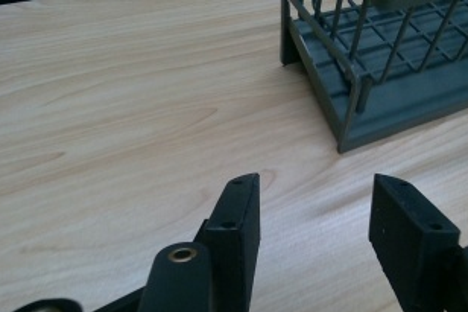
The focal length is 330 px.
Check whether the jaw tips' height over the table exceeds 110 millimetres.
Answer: no
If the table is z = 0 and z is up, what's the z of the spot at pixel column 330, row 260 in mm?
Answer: The spot at pixel column 330, row 260 is 0 millimetres above the table.
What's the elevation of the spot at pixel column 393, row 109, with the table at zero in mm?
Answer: Relative to the table, the height of the spot at pixel column 393, row 109 is 17 millimetres.
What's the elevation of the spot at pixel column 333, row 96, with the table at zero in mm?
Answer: Relative to the table, the height of the spot at pixel column 333, row 96 is 24 millimetres.
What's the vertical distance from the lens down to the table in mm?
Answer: The camera is 170 millimetres above the table.
